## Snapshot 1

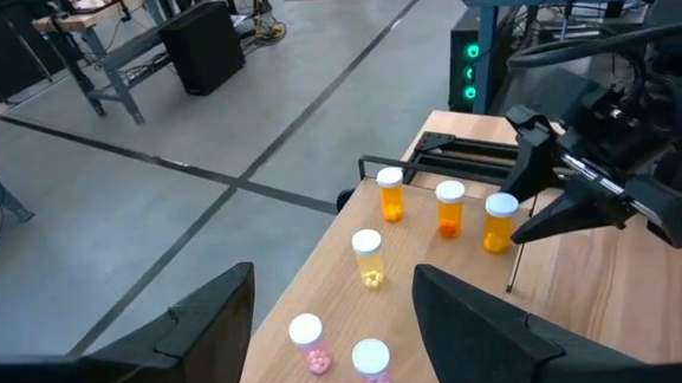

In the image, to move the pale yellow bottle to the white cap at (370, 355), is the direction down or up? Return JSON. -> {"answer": "down"}
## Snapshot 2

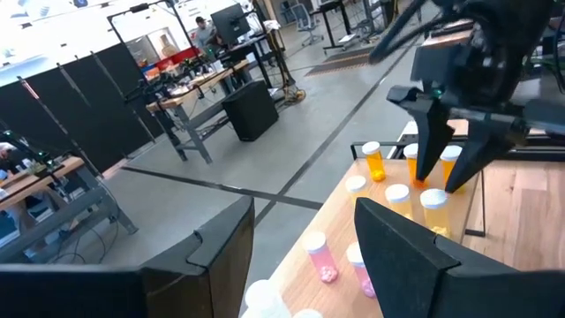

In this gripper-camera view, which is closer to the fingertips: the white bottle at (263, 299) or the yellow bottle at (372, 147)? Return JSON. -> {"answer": "white bottle"}
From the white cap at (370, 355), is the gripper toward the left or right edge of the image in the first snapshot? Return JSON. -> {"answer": "left"}
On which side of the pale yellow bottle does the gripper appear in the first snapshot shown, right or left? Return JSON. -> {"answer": "left"}
